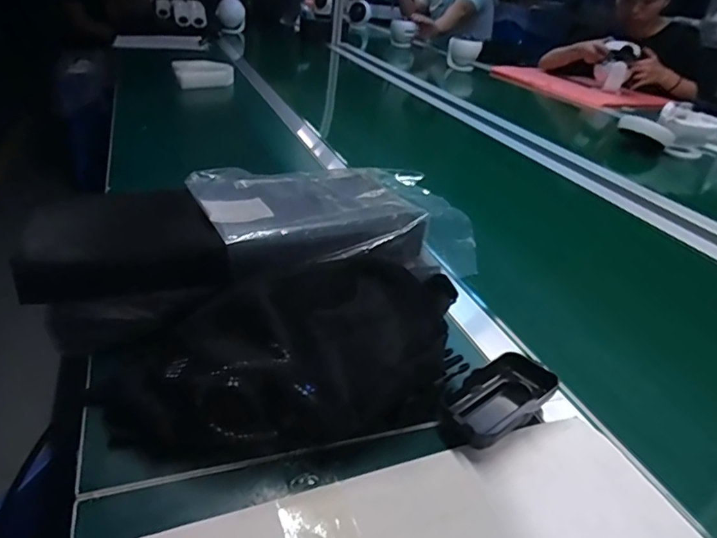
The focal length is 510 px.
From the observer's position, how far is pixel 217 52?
171.0 centimetres

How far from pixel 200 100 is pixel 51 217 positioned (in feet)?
2.185

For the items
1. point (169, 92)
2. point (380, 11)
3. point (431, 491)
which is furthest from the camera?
point (380, 11)

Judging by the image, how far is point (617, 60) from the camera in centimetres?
160.4

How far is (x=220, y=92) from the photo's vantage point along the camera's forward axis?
4.075 feet

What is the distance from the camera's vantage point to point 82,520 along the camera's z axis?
1.016 feet

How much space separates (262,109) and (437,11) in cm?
153.3

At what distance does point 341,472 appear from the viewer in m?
0.360

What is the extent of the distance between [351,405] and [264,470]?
3.01 inches

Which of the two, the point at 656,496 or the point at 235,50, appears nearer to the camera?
the point at 656,496

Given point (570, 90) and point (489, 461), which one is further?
point (570, 90)

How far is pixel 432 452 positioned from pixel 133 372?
0.783 feet

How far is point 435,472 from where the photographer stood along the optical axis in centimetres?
37.2

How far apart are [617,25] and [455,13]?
3.047ft

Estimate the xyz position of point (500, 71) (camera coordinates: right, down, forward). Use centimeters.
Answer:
(49.3, -68.9, 183.0)

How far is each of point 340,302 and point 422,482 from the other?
0.148 m

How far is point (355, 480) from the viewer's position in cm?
35.7

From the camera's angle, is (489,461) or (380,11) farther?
(380,11)

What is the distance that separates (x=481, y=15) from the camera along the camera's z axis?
7.810 ft

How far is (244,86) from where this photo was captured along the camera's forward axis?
1.273m

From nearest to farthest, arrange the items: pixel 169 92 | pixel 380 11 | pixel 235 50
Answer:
pixel 169 92 < pixel 235 50 < pixel 380 11

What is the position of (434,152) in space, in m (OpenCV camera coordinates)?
(0.301, -0.465, 2.085)

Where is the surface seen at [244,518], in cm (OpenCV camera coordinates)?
(-7.3, 15.9, 32.3)
